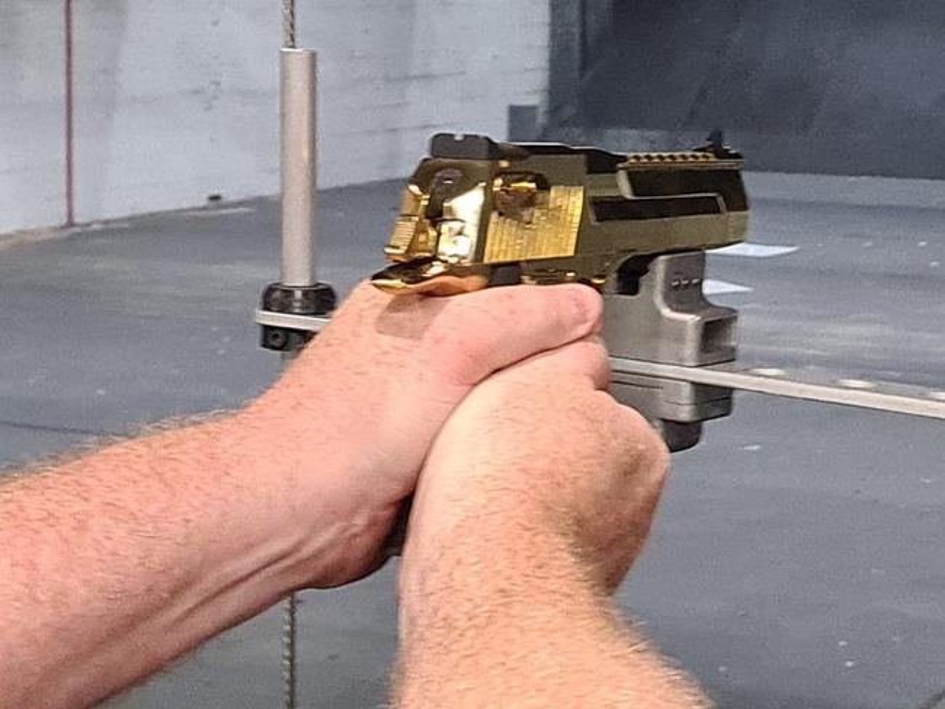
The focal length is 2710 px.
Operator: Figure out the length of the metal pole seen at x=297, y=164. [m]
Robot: 0.18 m.
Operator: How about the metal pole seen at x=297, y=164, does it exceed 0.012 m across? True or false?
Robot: True.
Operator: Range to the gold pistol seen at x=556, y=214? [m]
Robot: 1.52 m.
